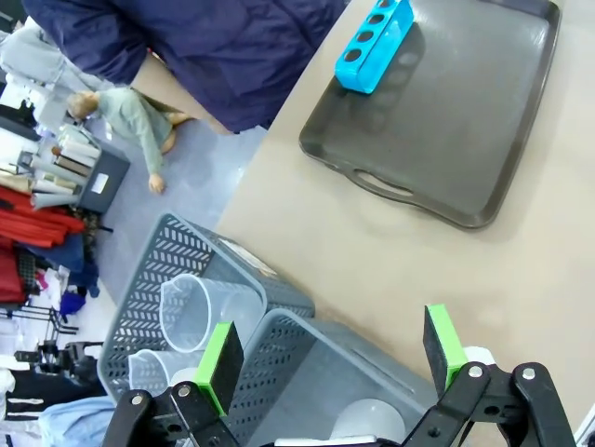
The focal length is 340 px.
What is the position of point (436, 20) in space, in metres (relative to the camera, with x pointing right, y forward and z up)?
(0.214, 0.430, 0.327)

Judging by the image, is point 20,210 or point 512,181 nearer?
point 512,181

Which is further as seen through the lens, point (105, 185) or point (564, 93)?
point (105, 185)

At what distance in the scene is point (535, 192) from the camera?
32.5 centimetres

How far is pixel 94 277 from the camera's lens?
2.415 meters

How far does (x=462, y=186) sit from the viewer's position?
36.9 cm

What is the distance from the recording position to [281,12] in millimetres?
511

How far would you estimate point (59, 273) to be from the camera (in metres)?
2.373

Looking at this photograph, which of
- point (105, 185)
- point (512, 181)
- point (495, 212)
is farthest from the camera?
point (105, 185)

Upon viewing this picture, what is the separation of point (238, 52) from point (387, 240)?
40.7 centimetres

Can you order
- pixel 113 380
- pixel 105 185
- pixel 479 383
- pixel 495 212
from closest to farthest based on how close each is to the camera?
pixel 479 383 < pixel 495 212 < pixel 113 380 < pixel 105 185

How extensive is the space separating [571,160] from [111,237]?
2.840 metres

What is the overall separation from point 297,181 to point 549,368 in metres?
0.417

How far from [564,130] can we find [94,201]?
9.643ft

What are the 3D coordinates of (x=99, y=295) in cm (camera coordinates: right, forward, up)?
(-164.3, 239.1, -54.6)

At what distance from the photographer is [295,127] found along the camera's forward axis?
0.519 metres

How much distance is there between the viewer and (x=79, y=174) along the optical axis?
2.273 metres

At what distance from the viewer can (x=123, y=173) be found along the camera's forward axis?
2.518 m

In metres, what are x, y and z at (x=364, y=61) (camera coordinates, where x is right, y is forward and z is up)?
(0.088, 0.416, 0.227)

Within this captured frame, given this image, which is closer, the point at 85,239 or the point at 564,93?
the point at 564,93

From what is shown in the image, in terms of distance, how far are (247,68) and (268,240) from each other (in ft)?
1.051

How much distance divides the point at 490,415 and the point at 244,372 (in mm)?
284

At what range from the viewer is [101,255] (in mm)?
2483
